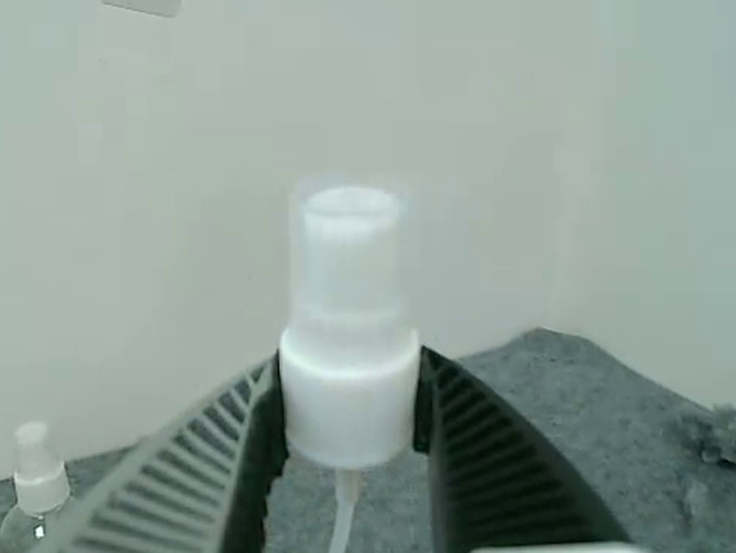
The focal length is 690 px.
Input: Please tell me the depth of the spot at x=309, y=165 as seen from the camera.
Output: about 24.3 inches
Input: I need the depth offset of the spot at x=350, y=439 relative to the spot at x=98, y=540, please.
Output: about 1.5 inches
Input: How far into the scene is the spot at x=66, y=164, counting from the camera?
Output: about 19.7 inches
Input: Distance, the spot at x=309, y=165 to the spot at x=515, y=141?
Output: about 10.2 inches
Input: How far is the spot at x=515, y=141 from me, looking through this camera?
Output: about 29.6 inches
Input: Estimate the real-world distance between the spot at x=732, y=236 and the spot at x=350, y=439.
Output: about 27.1 inches
